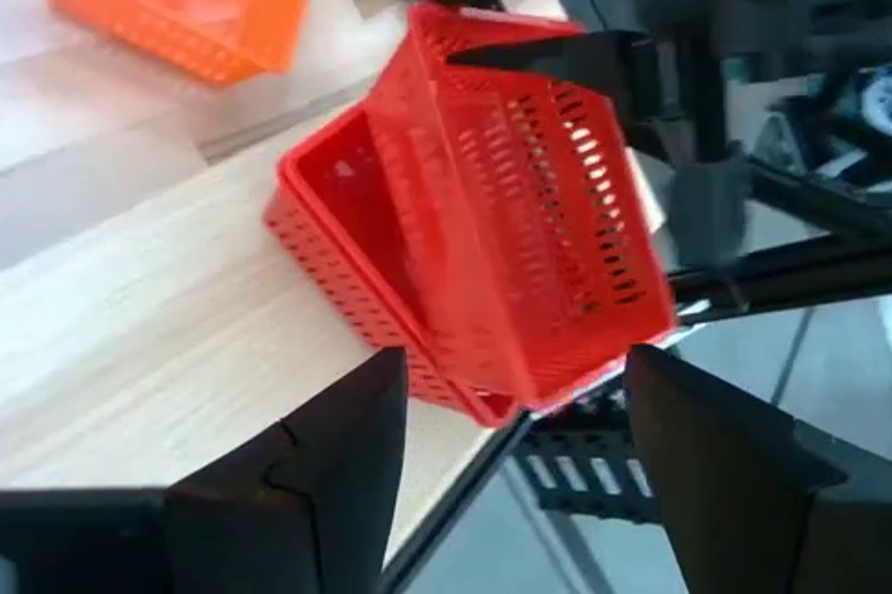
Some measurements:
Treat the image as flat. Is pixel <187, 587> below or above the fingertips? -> below
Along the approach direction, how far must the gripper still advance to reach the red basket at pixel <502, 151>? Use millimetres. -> approximately 155 millimetres
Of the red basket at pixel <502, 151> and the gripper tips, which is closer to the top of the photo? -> the red basket at pixel <502, 151>
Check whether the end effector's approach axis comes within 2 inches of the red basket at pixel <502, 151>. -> yep
